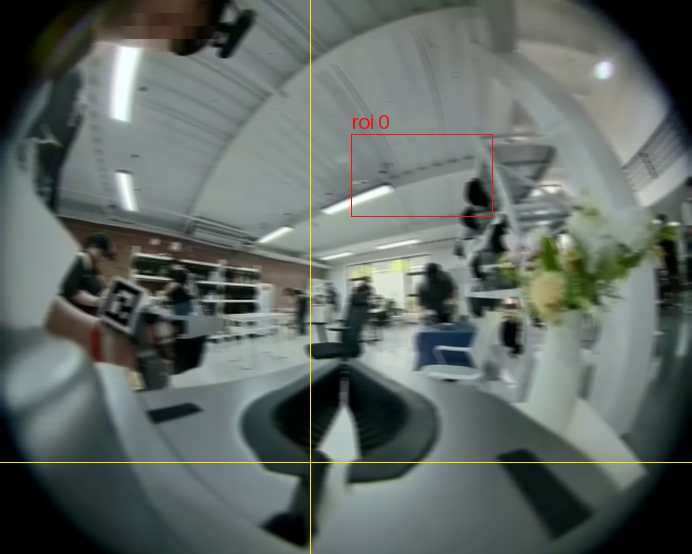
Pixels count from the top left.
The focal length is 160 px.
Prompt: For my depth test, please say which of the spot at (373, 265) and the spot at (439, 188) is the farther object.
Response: The spot at (373, 265)

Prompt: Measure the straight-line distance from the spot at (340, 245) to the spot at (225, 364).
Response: About 13.6ft

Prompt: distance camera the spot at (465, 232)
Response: About 6.4ft

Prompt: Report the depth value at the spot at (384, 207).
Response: About 11.3ft

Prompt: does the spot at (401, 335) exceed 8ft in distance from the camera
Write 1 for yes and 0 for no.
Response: 1

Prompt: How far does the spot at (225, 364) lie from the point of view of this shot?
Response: About 7.2ft

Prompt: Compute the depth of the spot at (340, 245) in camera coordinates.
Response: About 16.3ft

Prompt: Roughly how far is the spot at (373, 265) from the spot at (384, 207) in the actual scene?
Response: About 6.7ft

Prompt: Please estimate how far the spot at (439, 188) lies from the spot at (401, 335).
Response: About 12.1ft

